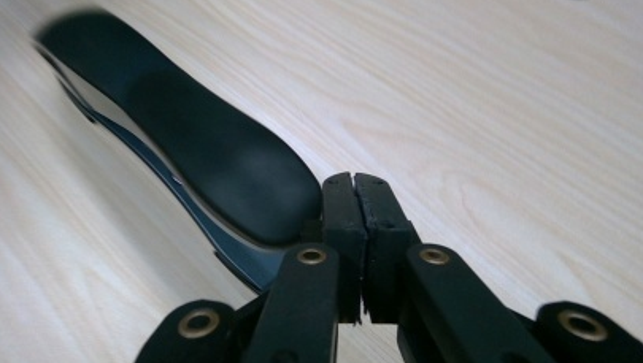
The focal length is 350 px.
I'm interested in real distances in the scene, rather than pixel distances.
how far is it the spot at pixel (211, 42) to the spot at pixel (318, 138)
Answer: ~12.4 centimetres
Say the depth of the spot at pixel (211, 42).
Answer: ~27.3 centimetres
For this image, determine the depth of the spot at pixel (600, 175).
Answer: ~23.2 centimetres
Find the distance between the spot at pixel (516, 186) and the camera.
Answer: ~22.5 centimetres
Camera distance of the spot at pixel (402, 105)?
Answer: ~25.1 centimetres
